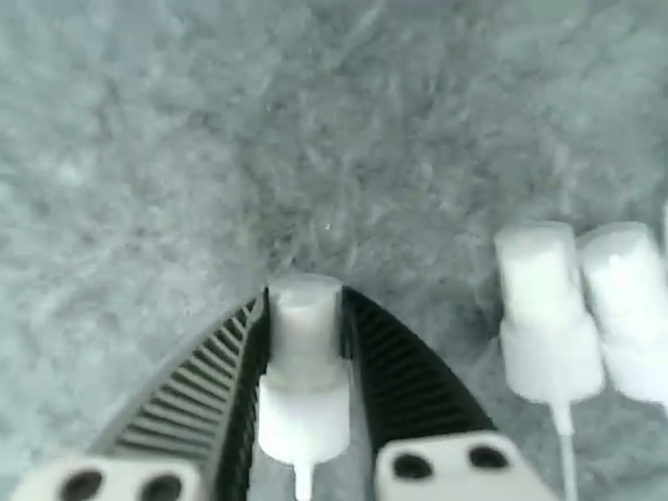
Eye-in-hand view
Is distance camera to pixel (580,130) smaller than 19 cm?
yep
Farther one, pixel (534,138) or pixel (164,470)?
pixel (534,138)
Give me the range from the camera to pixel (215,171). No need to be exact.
12 cm
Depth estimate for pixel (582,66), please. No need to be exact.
11 cm
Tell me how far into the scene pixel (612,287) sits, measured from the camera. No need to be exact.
11 cm
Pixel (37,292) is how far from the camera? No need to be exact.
13 cm
